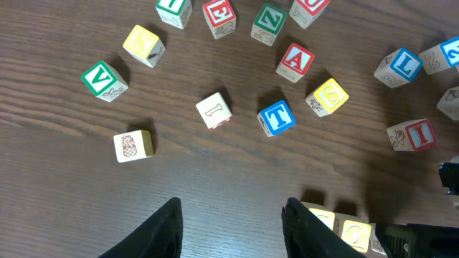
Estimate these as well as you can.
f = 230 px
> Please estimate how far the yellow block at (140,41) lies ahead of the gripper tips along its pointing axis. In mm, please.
Estimated 202 mm.
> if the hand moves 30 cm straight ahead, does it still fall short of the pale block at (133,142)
No
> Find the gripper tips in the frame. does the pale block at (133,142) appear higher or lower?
In the frame, the pale block at (133,142) appears higher than the gripper tips.
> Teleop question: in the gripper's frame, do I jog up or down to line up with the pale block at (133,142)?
Go down.
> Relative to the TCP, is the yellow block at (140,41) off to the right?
No
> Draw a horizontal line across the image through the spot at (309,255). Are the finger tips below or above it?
The finger tips appear above the spot at (309,255) in the image.
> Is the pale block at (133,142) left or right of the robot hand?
The pale block at (133,142)? left.
